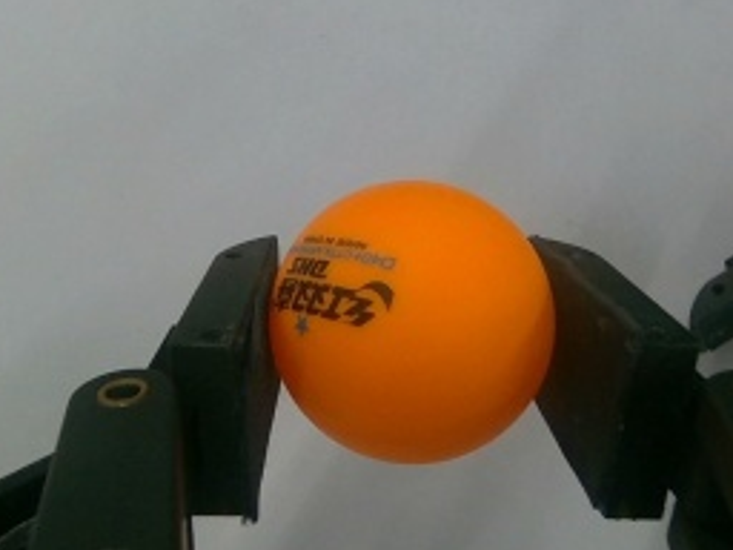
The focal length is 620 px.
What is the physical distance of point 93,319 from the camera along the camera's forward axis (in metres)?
0.169

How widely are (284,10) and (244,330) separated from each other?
196mm

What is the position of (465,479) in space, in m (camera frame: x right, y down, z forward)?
(0.026, 0.055, 0.167)

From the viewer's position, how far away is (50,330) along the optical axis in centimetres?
16.5

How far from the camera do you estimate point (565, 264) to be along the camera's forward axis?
9.1cm

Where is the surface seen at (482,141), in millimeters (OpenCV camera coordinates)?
(41, -47, 224)

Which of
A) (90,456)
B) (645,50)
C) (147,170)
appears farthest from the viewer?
(645,50)

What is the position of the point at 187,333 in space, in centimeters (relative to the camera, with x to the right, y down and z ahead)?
(-2.2, 0.7, 7.5)

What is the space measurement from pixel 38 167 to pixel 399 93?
125 mm

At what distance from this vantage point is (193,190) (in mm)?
194

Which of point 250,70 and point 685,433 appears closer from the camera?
point 685,433

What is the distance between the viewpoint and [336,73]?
0.749 feet

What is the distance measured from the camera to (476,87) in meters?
0.237

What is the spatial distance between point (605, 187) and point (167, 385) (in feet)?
0.628

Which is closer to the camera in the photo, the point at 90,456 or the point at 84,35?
the point at 90,456

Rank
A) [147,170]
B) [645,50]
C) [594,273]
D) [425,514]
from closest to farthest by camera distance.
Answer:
[594,273] → [425,514] → [147,170] → [645,50]

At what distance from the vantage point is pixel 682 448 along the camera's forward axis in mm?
75

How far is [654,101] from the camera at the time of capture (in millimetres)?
248

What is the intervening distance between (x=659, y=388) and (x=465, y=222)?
29 millimetres

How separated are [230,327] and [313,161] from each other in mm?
139

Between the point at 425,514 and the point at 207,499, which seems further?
the point at 425,514

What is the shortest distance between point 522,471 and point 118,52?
0.191 metres

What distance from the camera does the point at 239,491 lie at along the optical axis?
7.7 centimetres
